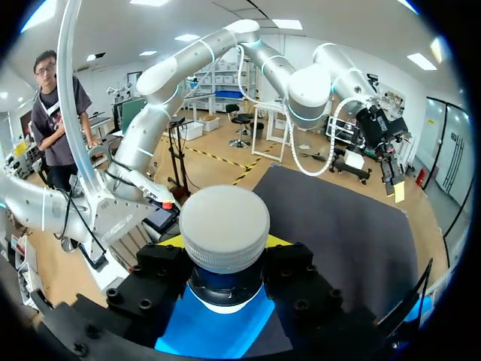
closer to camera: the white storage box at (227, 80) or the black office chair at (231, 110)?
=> the black office chair
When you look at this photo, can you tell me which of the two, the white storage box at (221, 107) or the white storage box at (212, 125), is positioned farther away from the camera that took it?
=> the white storage box at (221, 107)
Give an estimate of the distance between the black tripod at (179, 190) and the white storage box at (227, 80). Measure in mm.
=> 3542 mm
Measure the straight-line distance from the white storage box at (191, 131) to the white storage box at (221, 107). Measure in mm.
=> 1897 mm
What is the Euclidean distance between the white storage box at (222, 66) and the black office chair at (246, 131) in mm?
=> 2315 mm
